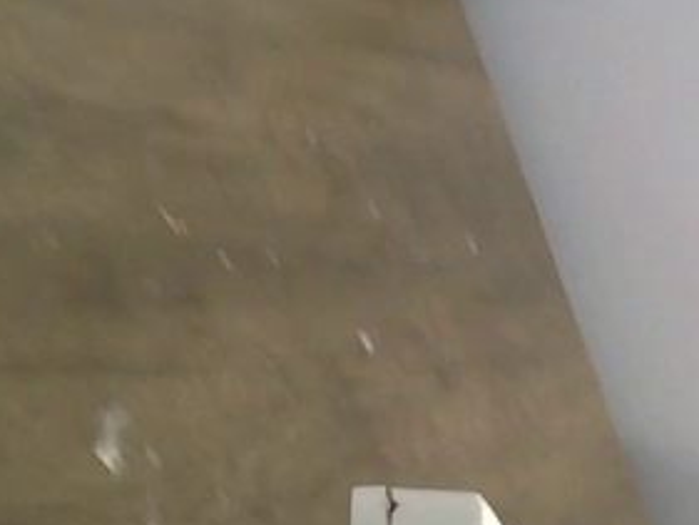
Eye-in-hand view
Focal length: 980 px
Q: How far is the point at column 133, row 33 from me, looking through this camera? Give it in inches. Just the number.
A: 15.8
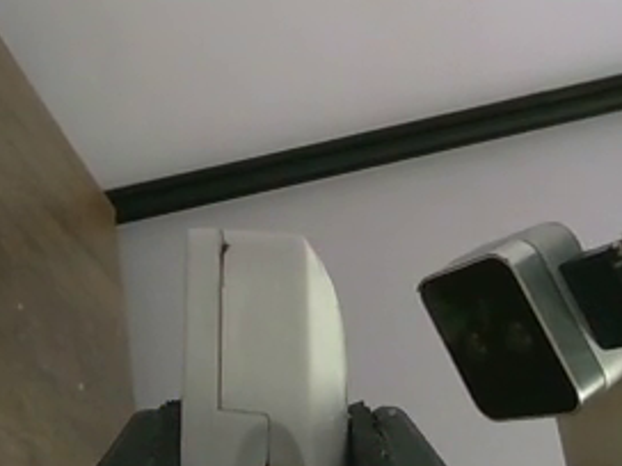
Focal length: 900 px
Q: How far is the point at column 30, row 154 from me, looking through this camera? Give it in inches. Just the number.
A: 26.0
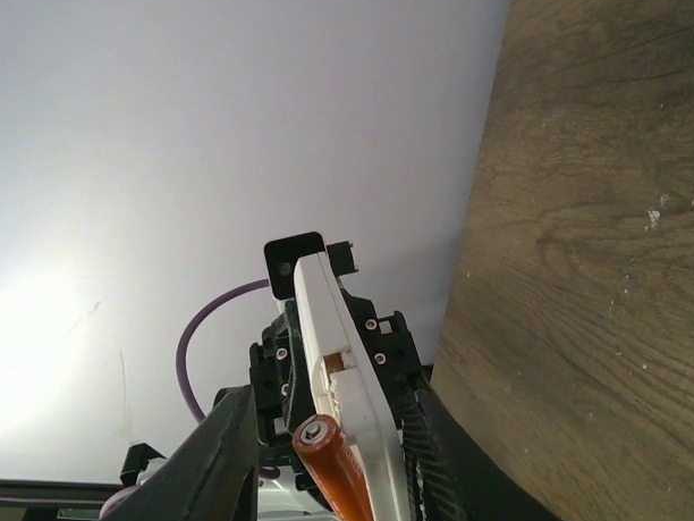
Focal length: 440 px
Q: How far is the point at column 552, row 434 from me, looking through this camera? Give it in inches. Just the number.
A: 16.8
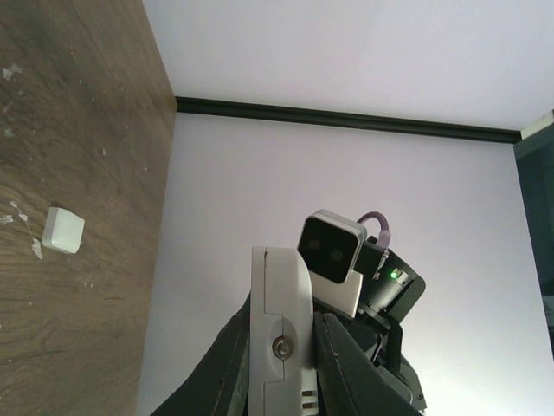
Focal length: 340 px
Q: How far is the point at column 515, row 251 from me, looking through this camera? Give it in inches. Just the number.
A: 33.9
